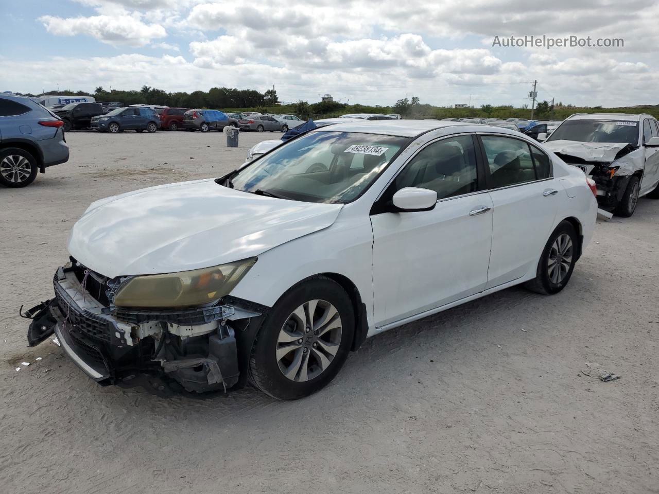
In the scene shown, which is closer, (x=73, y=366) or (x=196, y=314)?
(x=196, y=314)

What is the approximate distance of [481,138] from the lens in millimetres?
4543

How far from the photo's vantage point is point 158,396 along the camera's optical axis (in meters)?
3.16

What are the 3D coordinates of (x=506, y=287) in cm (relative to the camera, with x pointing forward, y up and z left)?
(489, -35, -153)

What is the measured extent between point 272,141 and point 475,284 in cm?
801

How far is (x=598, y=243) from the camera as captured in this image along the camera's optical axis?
25.5ft

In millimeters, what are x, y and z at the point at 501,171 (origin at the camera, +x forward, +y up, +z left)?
(4637, 624, -1415)

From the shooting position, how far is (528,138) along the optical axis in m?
5.07

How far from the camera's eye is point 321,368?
3.46m

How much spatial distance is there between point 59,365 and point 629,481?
3.46 m

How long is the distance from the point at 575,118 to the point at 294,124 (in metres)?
35.7

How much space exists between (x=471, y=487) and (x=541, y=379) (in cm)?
134

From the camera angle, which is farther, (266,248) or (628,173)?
(628,173)

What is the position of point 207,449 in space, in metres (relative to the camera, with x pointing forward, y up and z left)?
(2.96, -1.06, 0.64)

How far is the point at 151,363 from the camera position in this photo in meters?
3.01

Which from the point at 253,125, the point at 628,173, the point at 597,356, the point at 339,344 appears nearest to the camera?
the point at 339,344

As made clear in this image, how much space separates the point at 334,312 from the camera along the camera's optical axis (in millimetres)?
3400

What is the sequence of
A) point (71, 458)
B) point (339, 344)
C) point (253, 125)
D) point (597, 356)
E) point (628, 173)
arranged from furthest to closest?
point (253, 125), point (628, 173), point (597, 356), point (339, 344), point (71, 458)

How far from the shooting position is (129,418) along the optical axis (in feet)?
10.5

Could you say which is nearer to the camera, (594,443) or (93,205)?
(594,443)

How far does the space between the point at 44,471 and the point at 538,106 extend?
81.9m

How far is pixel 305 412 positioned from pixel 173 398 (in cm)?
82

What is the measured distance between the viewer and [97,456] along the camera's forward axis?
9.42 feet
